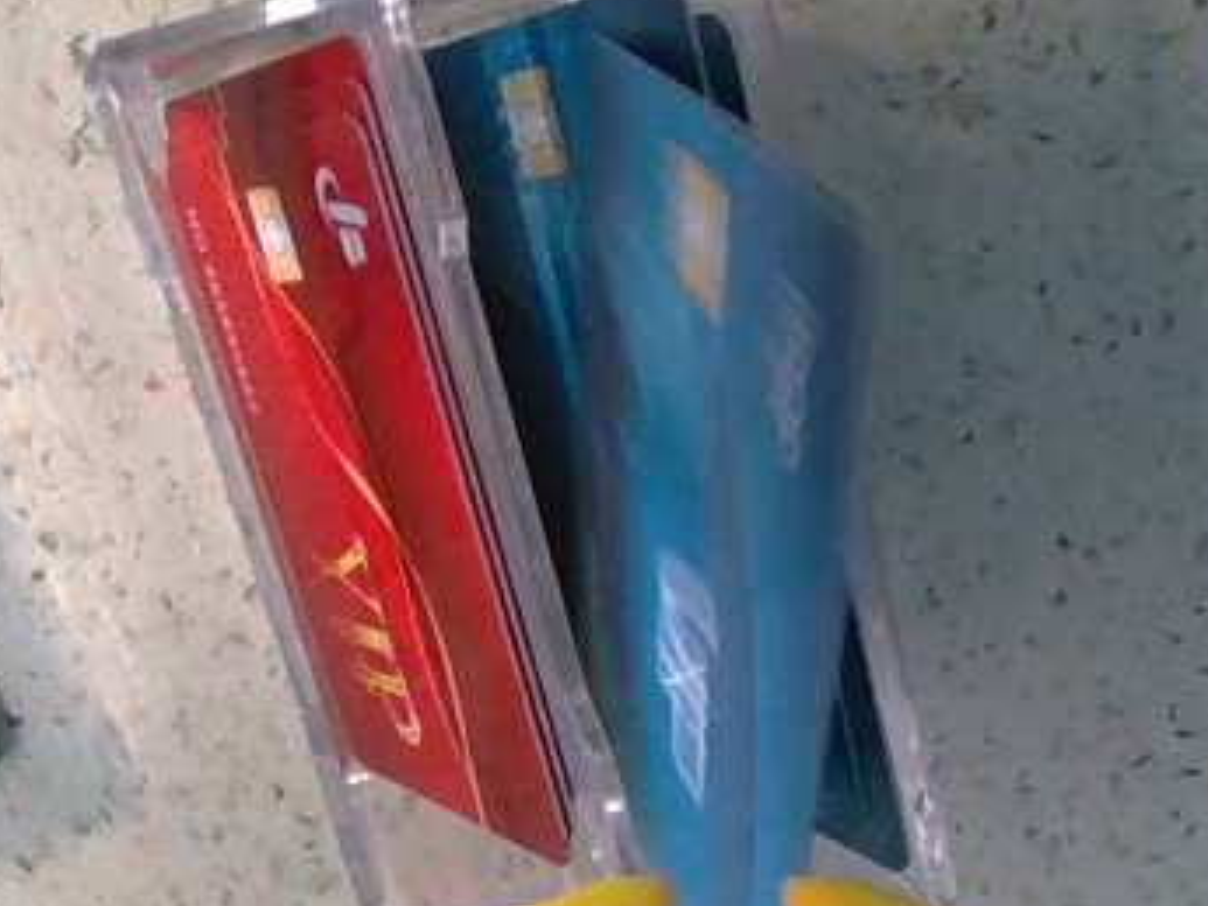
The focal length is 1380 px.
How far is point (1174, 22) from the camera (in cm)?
17.5
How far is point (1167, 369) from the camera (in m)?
0.187
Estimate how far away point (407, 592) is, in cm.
16.0
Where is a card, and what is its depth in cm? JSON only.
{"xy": [295, 253], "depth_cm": 15.0}
